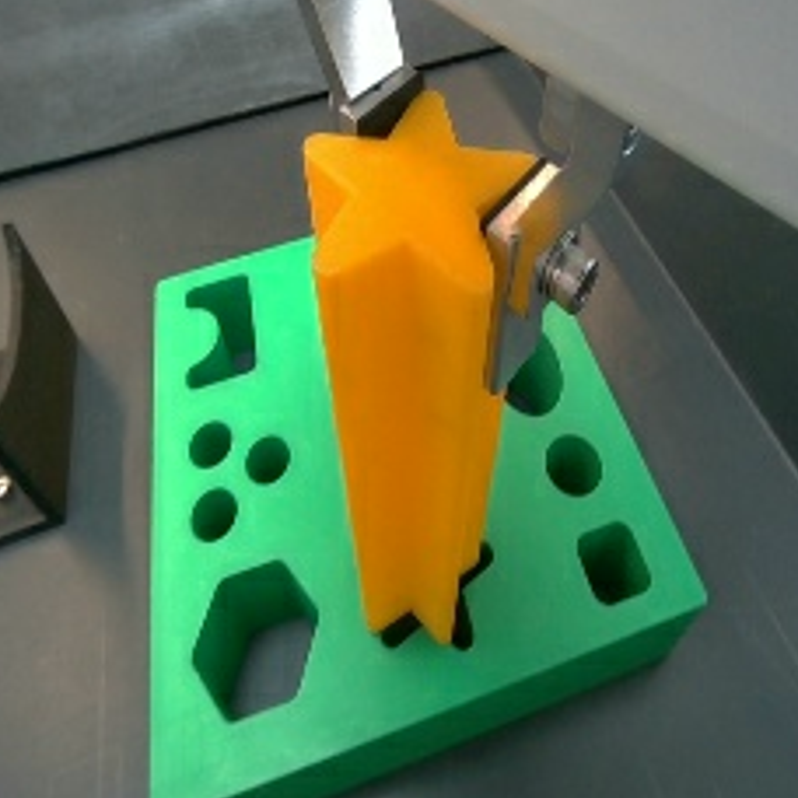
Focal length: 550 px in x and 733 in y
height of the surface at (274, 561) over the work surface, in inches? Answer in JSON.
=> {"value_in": 1.9}
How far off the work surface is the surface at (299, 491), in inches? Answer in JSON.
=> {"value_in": 2.0}
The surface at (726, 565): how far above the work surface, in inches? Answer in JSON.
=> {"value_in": 0.0}
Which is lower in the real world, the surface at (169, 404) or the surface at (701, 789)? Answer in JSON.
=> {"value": "surface at (701, 789)"}
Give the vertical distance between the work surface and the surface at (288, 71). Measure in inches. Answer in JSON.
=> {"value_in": 0.7}
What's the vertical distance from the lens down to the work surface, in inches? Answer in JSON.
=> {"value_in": 10.7}
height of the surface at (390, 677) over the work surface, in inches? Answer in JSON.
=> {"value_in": 2.0}
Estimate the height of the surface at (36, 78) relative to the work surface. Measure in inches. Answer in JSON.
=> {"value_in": 1.7}
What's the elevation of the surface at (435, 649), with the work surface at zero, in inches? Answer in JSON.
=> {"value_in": 2.0}
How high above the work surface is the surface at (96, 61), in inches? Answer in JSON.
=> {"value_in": 1.7}
